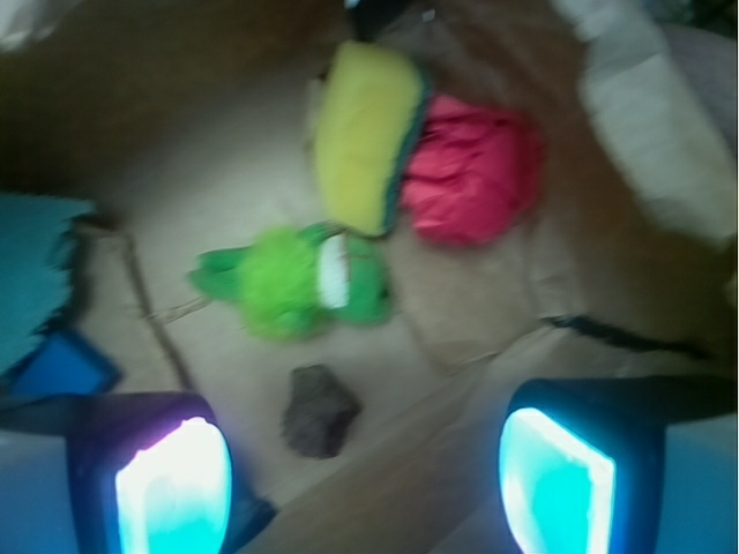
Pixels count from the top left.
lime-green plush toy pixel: (295, 284)
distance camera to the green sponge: 12.7 centimeters
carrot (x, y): No carrot visible
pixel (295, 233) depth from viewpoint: 15.2 centimeters
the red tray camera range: Red tray not visible
